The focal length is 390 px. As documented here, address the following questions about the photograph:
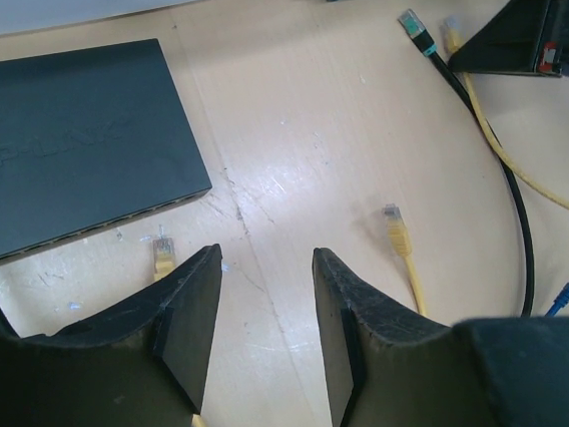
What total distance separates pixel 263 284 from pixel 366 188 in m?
0.112

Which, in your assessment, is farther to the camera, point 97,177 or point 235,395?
point 235,395

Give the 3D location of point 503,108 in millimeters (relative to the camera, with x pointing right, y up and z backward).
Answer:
(218, 104, -388)

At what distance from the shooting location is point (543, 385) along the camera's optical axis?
0.102ft

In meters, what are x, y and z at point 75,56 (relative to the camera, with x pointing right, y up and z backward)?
(-0.119, 0.089, -0.220)

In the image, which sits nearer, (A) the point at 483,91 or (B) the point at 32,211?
(B) the point at 32,211

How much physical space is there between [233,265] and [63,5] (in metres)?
0.179

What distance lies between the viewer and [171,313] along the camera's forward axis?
85 millimetres

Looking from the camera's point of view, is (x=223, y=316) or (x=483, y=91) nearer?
(x=223, y=316)

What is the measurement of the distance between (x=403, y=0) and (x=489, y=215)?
0.698ft

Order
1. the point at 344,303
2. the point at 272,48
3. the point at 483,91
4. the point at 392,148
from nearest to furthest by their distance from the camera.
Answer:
the point at 344,303 → the point at 272,48 → the point at 392,148 → the point at 483,91

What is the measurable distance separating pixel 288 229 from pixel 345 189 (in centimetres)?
5.8

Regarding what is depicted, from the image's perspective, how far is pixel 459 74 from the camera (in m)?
0.370

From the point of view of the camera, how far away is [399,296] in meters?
0.307

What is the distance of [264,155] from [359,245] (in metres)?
0.098

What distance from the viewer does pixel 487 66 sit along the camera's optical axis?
0.328 metres

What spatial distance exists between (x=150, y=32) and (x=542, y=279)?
1.313 ft

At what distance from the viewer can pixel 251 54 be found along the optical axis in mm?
290

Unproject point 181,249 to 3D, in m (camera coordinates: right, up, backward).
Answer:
(-0.066, -0.023, -0.250)

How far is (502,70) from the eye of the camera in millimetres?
318

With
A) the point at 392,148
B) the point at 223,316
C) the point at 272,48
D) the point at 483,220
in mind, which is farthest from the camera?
the point at 483,220

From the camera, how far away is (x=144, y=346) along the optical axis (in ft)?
0.223

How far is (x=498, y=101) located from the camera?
1.266 ft
